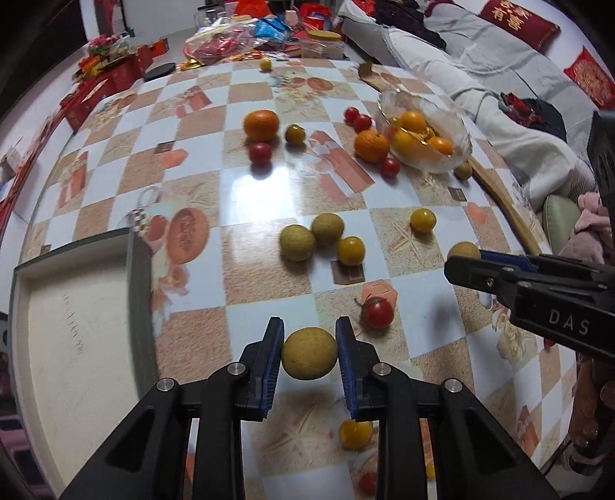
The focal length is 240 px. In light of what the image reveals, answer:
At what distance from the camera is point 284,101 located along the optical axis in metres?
0.264

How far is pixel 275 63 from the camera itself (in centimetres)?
32.0

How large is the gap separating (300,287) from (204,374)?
96 mm

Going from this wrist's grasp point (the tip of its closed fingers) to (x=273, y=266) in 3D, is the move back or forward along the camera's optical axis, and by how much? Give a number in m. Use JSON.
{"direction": "forward", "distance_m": 0.047}

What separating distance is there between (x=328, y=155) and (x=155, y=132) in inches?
9.08

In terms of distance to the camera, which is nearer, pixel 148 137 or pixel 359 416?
pixel 359 416

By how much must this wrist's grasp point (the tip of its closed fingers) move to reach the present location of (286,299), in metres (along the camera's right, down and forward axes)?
(-0.016, -0.009, 0.039)

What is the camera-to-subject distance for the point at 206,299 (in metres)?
0.162

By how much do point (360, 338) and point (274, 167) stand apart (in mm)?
172

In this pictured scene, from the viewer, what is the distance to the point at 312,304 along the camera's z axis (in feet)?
0.557

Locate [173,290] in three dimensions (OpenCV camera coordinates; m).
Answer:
(-0.106, 0.021, 0.161)

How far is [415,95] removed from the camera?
0.232 meters

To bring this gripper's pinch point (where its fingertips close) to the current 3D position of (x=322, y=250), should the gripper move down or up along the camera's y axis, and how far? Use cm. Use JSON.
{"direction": "up", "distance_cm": 4.4}

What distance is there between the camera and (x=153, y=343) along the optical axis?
0.142 m

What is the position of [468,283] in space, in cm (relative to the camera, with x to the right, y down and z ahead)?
(9.9, 1.3, 12.4)

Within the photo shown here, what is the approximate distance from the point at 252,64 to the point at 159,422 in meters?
0.494

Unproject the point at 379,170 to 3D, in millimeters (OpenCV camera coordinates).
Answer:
(73, -96, 228)

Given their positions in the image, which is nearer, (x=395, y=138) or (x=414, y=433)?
(x=414, y=433)

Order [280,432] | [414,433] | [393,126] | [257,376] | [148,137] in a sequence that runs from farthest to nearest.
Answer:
[148,137] > [393,126] > [280,432] > [257,376] > [414,433]

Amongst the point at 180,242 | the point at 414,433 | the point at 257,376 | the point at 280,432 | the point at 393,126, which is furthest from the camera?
the point at 393,126

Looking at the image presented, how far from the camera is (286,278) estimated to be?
0.175 metres

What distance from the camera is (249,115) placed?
7.99 inches

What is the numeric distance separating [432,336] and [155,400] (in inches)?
7.44

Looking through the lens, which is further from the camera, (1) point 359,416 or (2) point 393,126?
(2) point 393,126

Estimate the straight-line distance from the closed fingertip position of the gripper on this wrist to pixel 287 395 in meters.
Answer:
0.059

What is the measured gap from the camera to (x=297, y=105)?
262mm

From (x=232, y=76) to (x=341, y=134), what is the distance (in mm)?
238
